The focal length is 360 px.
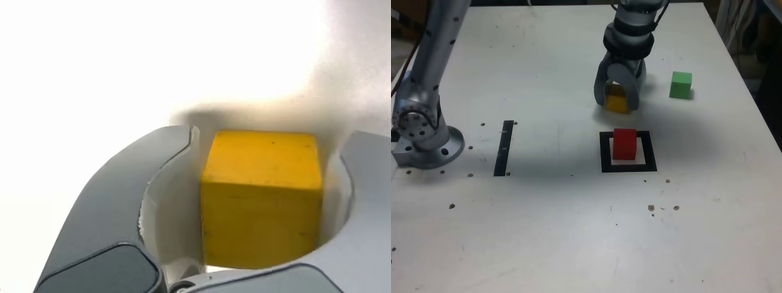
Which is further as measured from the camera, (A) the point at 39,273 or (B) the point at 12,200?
(A) the point at 39,273

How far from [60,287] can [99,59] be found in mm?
104

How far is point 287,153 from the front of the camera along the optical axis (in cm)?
12.9

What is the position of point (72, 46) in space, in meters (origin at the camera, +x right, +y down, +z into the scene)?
(-0.051, -0.041, 0.149)

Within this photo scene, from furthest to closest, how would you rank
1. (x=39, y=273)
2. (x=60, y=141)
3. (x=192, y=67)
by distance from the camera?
1. (x=39, y=273)
2. (x=60, y=141)
3. (x=192, y=67)

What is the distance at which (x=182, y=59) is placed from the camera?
142mm

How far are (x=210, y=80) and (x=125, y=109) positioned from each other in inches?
1.60

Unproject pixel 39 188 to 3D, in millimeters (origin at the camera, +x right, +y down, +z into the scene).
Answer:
(-85, 23, 193)

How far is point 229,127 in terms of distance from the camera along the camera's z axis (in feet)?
0.498

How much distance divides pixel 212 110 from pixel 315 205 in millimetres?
60

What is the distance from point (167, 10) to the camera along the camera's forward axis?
0.134 m

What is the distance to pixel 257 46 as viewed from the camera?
0.133m

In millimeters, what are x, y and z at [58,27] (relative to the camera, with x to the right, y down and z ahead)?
(-56, -48, 147)

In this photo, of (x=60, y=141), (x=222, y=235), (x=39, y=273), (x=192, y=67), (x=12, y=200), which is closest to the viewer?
(x=222, y=235)

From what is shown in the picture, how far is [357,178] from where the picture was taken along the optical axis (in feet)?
0.270

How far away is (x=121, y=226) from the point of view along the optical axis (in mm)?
79

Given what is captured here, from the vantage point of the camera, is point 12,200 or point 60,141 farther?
point 12,200

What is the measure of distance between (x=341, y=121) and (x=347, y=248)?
0.086 m

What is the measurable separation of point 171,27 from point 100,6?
0.029 metres

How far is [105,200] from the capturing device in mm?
87

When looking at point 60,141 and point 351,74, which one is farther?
point 60,141

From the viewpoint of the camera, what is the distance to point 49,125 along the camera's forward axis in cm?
17.1

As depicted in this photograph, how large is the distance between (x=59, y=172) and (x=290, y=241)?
124 millimetres
